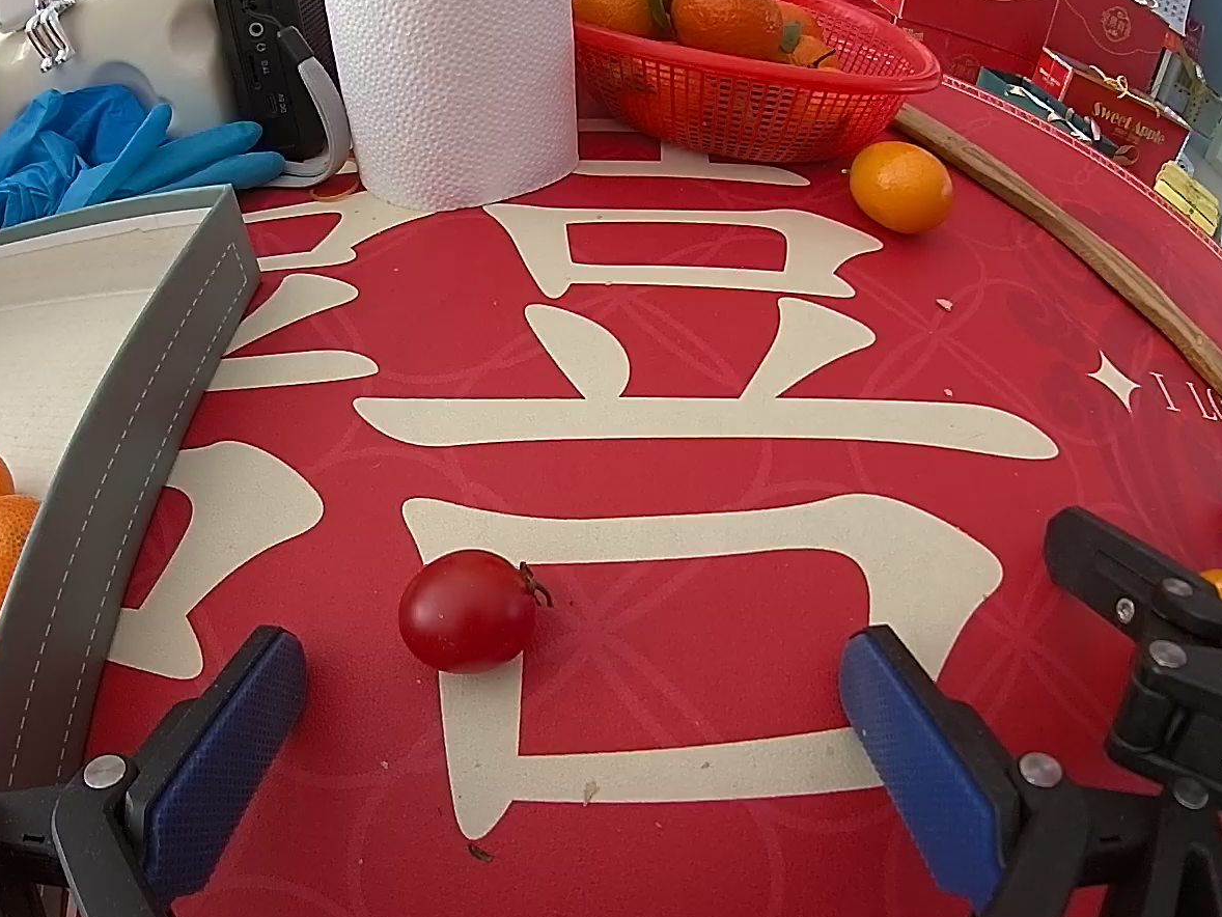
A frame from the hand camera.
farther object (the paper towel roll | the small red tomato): The paper towel roll
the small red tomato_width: 2.2 cm
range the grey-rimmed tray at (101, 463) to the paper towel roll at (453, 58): 14.2 cm
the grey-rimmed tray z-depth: 10.6 cm
